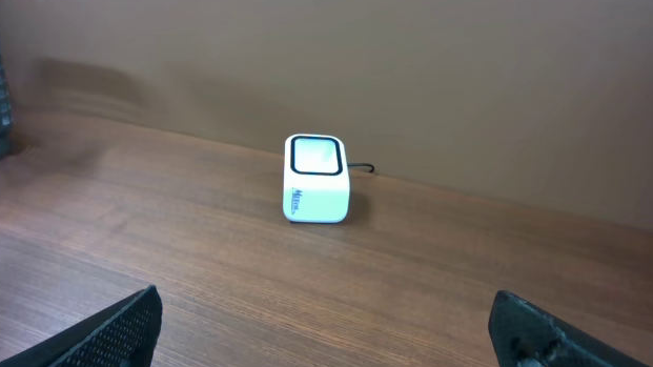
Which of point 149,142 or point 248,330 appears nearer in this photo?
point 248,330

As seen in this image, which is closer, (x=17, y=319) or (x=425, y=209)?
(x=17, y=319)

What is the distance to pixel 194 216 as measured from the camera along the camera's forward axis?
0.46 metres

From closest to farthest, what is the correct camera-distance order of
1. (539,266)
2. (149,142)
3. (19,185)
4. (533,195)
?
(539,266)
(19,185)
(533,195)
(149,142)

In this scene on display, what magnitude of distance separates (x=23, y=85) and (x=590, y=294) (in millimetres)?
1194

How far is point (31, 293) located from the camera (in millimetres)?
317

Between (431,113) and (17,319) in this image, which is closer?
(17,319)

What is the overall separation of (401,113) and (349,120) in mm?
92

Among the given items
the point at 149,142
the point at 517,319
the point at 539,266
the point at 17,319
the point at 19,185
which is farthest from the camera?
the point at 149,142

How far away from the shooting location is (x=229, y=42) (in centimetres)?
62.4

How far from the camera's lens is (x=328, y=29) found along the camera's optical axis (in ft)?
1.85

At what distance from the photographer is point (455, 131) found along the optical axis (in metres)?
0.57

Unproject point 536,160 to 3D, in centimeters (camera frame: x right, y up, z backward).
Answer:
(34.1, 3.8, -55.1)

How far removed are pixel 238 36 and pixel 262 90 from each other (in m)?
0.10

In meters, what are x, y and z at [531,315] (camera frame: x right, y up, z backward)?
(0.047, -0.030, -0.077)

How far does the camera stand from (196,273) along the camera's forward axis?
1.186 ft

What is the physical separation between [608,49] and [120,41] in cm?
85.0

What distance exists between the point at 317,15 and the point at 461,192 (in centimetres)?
39.1

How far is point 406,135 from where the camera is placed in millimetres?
597

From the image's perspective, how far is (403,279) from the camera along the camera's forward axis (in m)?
0.39

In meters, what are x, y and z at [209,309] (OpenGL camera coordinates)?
(-0.110, -0.119, -0.320)

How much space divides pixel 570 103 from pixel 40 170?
82.3cm

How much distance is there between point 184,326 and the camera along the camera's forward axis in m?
0.30
